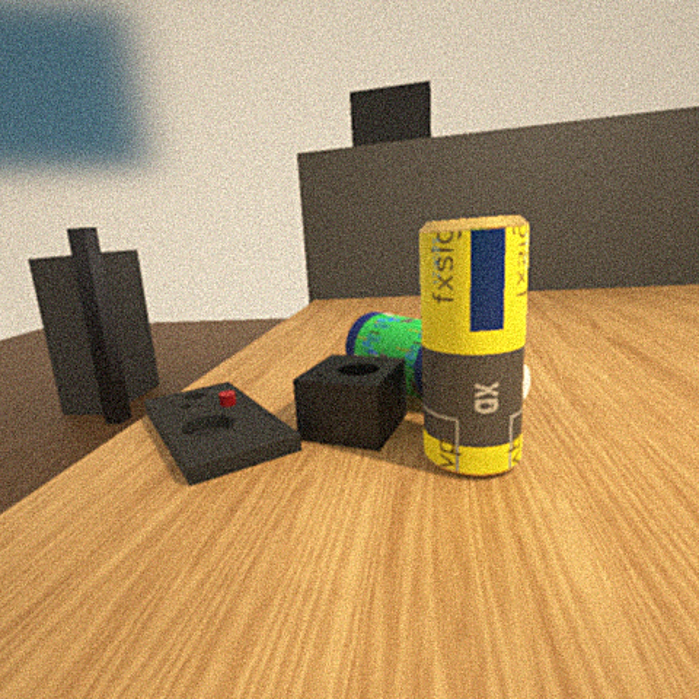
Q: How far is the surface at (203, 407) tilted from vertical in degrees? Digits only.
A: 88
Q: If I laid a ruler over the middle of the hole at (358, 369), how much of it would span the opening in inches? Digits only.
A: 1.1
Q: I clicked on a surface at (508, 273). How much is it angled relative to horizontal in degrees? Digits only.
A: 90
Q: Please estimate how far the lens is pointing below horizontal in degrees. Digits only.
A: 15
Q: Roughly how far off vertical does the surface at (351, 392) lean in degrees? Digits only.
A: 1
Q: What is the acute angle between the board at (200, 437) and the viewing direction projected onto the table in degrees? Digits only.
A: 32
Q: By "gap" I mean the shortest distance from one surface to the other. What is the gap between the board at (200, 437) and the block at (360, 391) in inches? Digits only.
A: 0.2
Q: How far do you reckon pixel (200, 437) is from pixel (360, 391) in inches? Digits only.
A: 4.2
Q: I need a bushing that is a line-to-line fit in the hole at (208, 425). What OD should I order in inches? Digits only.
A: 1.4
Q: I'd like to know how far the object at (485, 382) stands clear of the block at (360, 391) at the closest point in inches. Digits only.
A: 1.0
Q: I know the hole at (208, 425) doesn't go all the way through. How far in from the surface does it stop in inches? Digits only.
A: 0.4
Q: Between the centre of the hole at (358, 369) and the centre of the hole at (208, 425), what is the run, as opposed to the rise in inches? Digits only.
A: 4.1
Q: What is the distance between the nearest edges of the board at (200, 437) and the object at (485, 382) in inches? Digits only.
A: 3.0
